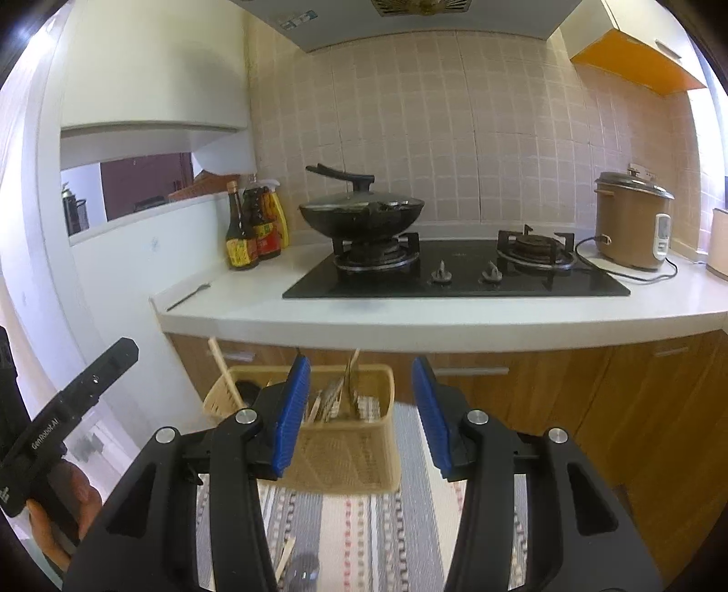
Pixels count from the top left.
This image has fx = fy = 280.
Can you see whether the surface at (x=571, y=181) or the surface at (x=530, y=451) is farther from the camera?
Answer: The surface at (x=571, y=181).
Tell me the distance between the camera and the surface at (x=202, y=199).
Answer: Roughly 713 mm.
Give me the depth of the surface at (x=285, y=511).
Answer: Roughly 251 mm.
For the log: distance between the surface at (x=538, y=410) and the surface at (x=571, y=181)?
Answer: Roughly 787 mm.
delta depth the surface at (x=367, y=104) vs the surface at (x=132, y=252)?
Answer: Roughly 303 mm.
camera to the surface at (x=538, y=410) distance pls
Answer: Roughly 440 mm.
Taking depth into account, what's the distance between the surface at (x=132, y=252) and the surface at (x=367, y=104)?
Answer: Roughly 841 mm.
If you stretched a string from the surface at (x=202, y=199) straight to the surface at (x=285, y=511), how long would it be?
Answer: Roughly 818 mm.
